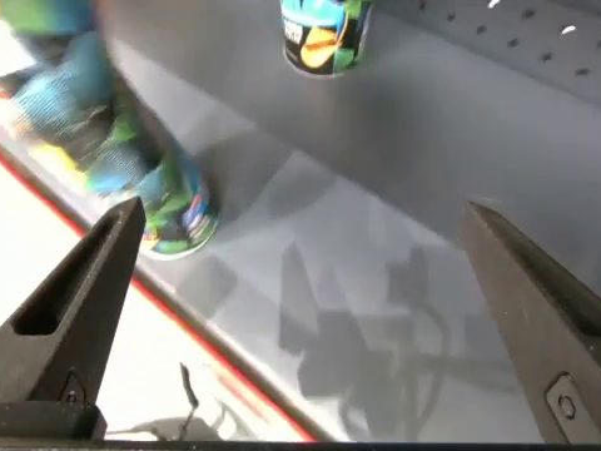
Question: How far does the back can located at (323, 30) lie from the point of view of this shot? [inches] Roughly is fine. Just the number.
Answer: 12

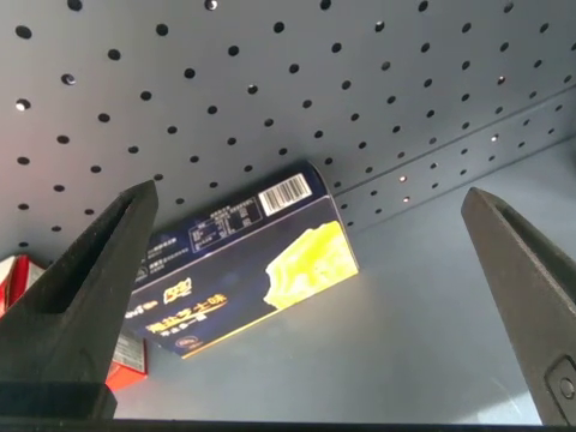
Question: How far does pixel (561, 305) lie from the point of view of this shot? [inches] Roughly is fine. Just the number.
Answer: 3

